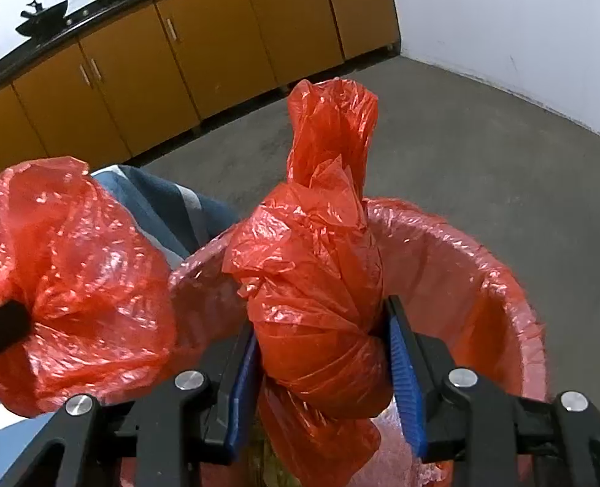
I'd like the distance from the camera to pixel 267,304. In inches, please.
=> 3.7 inches
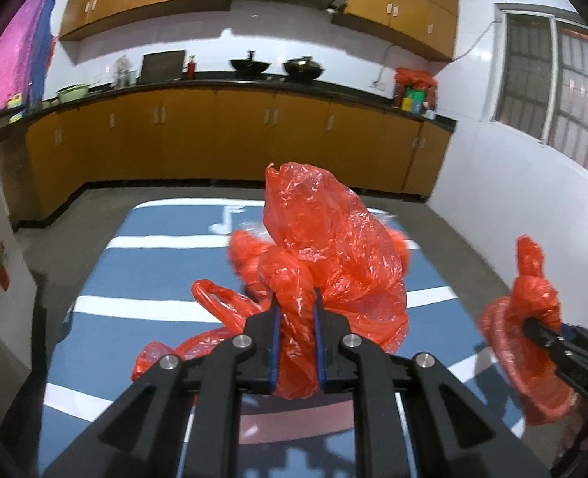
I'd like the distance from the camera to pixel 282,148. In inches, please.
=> 60.6 inches
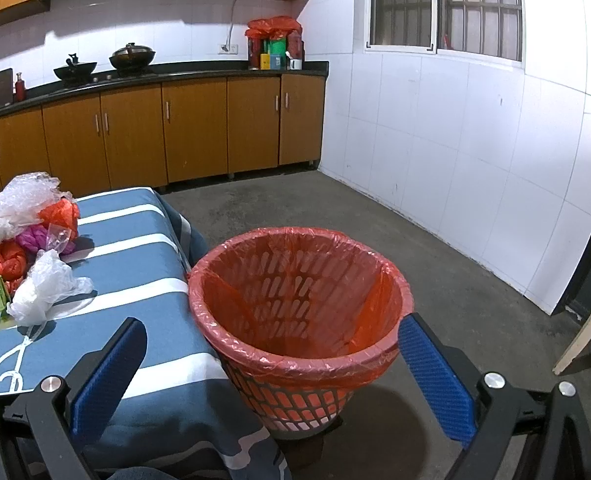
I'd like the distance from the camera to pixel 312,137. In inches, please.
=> 85.8 inches
